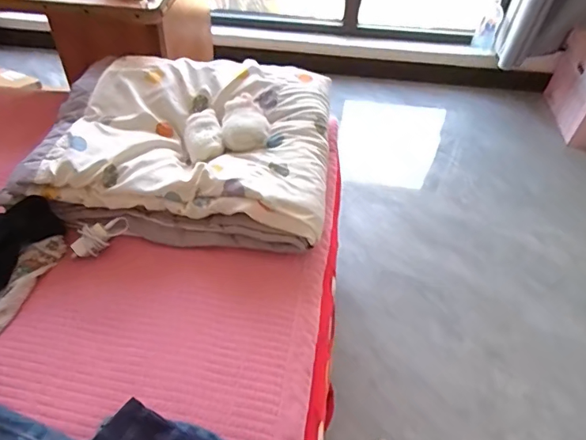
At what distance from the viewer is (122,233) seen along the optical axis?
77.8 centimetres

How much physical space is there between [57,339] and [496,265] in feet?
4.01

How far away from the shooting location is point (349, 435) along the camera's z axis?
3.425 ft

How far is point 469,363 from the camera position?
1.24 m

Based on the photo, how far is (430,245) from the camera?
4.913 ft

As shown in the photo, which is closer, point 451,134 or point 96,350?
point 96,350

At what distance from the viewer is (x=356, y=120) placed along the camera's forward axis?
2.40 m

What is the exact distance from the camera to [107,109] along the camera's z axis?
87.3 cm

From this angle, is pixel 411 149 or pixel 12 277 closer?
pixel 12 277

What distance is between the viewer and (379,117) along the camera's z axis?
237.9 centimetres

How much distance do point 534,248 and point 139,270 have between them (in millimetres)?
1212

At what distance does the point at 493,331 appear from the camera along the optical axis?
51.04 inches

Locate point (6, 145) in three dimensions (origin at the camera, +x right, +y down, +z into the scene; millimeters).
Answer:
(-698, -183, 1058)

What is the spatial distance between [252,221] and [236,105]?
0.859 ft

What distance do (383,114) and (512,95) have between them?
577mm

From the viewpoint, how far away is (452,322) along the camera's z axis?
1.31 m

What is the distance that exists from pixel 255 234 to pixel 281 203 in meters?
0.07

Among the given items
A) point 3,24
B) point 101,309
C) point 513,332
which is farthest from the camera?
point 3,24

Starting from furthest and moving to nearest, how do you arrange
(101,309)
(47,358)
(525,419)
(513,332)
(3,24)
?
(3,24)
(513,332)
(525,419)
(101,309)
(47,358)

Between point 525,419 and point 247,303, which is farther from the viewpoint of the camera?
point 525,419

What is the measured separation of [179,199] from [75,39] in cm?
79.6

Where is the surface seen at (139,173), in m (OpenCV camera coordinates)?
(-0.261, -0.079, 0.754)

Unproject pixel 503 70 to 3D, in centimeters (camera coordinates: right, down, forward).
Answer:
(89.7, -64.4, 204.2)
